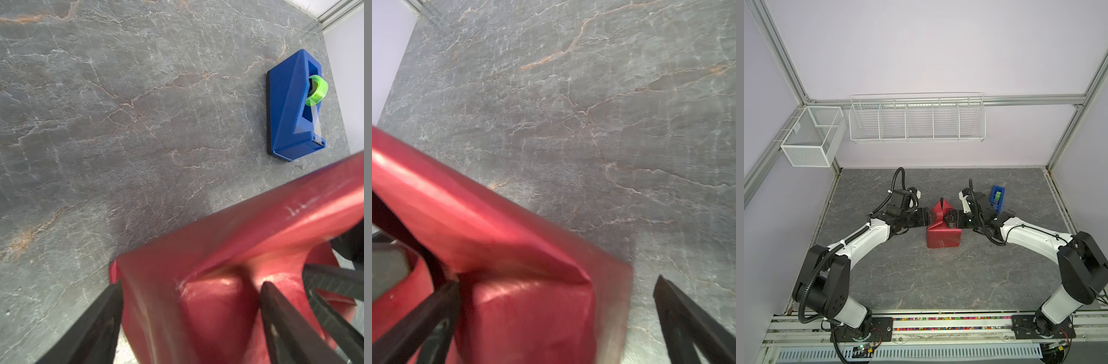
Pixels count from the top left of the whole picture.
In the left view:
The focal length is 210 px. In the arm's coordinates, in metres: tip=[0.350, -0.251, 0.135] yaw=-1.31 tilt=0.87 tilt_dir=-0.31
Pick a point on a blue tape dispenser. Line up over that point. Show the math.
Blue tape dispenser: pixel (295, 107)
Where the gripper would land: (118, 266)
Offset right in the image ≈ 0.238 m
Offset up in the image ≈ 0.201 m
Image right, in the arm's axes = (cos(yaw), sin(yaw)) = (cos(-1.31), sin(-1.31)) = (0.258, -0.966)
Image up, in the arm's axes = (-sin(yaw), cos(yaw)) = (0.966, 0.258)
Move = offset right × image right + offset up × image up = 0.238 × (0.258, -0.966) + 0.201 × (0.966, 0.258) = (0.256, -0.178) m
New position = tip + move = (0.350, -0.251) + (0.256, -0.178) = (0.606, -0.429) m
Distance to move = √(0.256² + (-0.178)²) = 0.312 m
Lined up already (within 0.02 m)? 0.312 ≥ 0.02, so no
